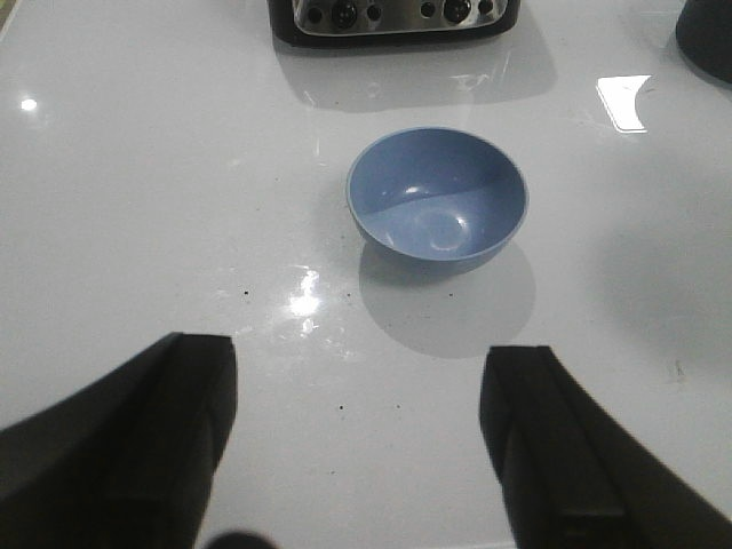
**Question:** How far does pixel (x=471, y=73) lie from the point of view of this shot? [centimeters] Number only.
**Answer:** 59.1

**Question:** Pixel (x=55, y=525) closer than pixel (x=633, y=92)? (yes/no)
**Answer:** yes

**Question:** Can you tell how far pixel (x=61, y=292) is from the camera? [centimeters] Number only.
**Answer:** 43.4

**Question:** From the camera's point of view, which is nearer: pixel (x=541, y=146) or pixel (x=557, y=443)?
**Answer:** pixel (x=557, y=443)

